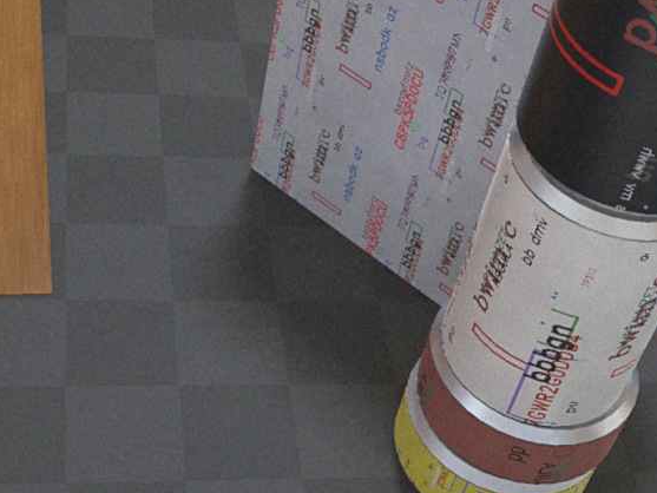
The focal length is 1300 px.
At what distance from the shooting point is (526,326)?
457mm

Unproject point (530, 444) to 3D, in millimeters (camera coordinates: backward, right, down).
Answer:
(-495, 76, 75)

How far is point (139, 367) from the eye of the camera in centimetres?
57.0

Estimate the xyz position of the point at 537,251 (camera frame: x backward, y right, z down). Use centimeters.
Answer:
(-43.5, 6.9, 0.2)

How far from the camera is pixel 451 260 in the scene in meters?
0.604

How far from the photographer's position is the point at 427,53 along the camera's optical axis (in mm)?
551

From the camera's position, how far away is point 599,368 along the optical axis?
1.531 ft

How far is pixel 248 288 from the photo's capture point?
0.613m

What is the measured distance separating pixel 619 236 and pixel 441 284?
0.671 ft

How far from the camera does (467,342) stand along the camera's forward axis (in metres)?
0.485

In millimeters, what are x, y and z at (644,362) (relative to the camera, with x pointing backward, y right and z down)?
(-622, 150, 55)

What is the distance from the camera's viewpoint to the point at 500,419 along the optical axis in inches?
19.51

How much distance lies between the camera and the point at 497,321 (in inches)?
18.33
